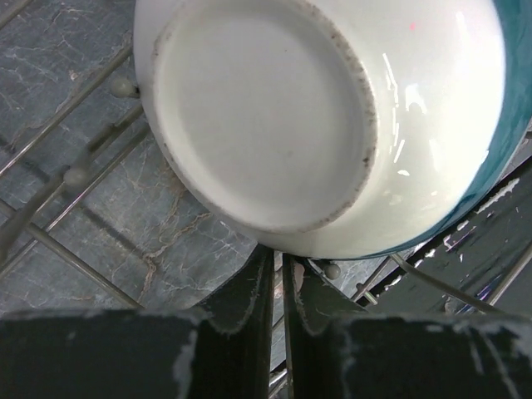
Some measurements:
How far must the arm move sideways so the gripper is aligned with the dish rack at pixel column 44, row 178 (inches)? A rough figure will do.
left: 5 in
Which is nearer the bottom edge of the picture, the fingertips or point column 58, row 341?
point column 58, row 341
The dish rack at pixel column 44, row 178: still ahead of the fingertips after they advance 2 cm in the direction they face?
yes
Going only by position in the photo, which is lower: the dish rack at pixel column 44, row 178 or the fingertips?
the fingertips
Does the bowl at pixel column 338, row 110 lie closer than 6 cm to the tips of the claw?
no
